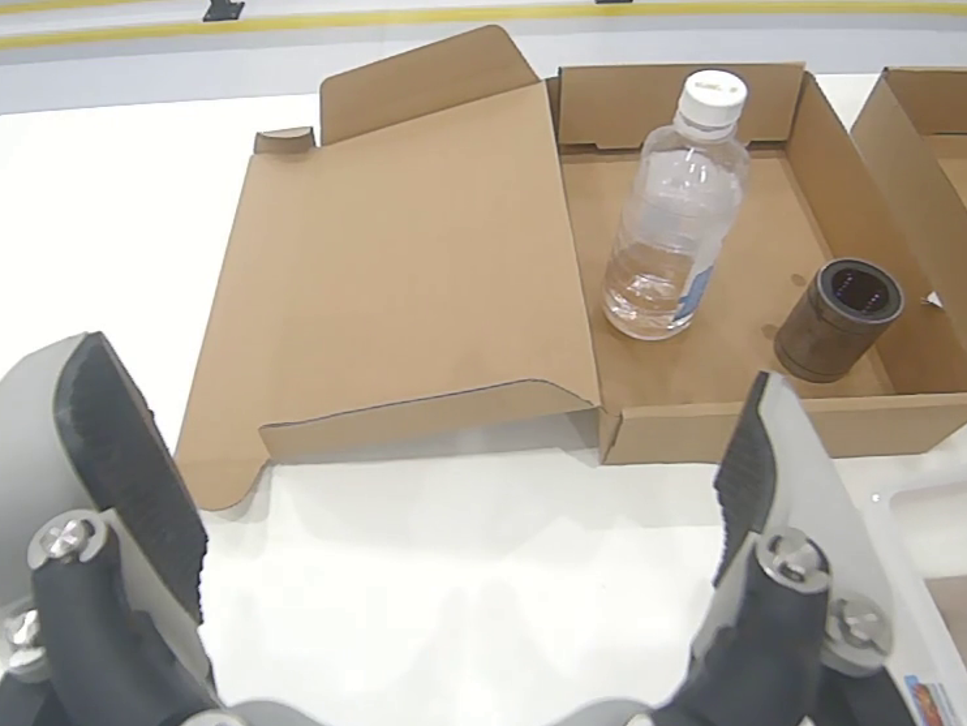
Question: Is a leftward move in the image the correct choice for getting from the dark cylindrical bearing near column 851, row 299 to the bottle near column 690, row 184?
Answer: yes

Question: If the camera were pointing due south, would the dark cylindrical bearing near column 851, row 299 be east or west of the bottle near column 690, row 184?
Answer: west

